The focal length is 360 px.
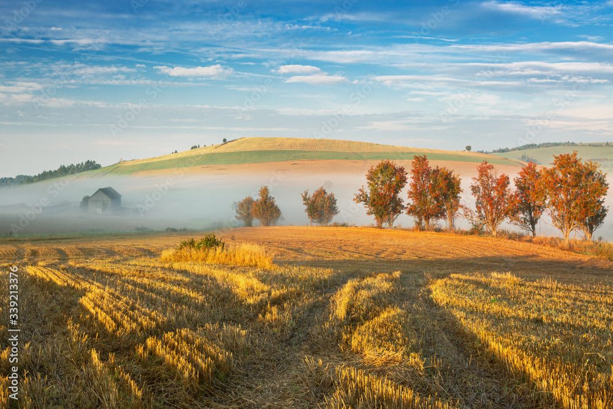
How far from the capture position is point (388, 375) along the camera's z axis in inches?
194

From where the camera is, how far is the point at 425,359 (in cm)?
556

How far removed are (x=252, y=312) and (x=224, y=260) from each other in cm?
942

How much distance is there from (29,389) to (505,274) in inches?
616

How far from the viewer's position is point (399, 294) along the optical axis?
10539mm

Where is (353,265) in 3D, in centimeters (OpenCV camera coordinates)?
(249, 325, 1898)

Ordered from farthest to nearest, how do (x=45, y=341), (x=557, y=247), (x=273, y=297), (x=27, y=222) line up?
(x=27, y=222) → (x=557, y=247) → (x=273, y=297) → (x=45, y=341)

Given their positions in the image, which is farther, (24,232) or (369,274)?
(24,232)

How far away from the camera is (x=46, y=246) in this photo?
27.6 meters

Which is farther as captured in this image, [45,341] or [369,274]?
[369,274]

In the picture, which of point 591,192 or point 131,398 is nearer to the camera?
point 131,398

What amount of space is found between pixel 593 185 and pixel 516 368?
43.3 metres

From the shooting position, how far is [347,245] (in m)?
33.3

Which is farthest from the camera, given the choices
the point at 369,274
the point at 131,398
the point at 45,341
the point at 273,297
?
the point at 369,274

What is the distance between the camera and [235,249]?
18031mm

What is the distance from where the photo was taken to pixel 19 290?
8.71 meters

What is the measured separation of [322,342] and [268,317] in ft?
5.00

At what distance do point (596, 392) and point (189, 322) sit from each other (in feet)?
21.1

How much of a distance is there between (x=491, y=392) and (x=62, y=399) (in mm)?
5534

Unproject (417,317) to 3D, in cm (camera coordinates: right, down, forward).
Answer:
(242, 245, 778)

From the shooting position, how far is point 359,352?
5957mm

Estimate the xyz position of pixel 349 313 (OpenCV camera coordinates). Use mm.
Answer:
(957, 2452, 8047)

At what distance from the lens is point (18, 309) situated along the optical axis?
283 inches
